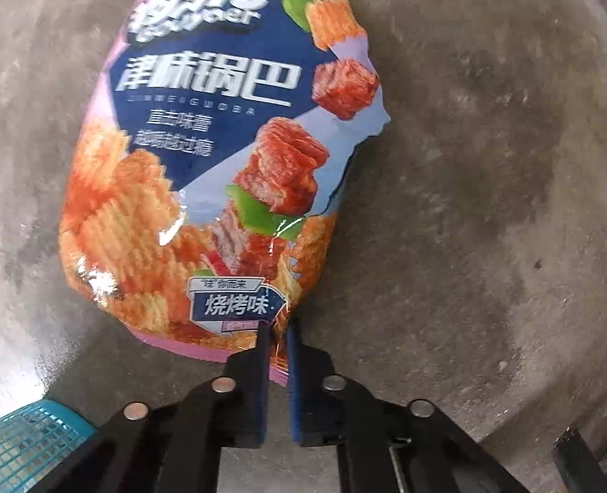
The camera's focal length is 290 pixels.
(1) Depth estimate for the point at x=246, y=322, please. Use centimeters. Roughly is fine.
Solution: The camera is 10 cm from the point at x=246, y=322.
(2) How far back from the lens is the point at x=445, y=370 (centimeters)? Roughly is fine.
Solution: The depth is 12 cm.
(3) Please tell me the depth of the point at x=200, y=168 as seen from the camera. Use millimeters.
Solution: Roughly 88 mm from the viewpoint.
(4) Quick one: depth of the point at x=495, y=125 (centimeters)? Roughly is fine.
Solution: It's about 10 cm away.
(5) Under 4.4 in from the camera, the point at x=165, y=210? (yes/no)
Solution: Yes.
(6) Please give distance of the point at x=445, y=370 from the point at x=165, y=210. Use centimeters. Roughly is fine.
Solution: Roughly 14 cm.
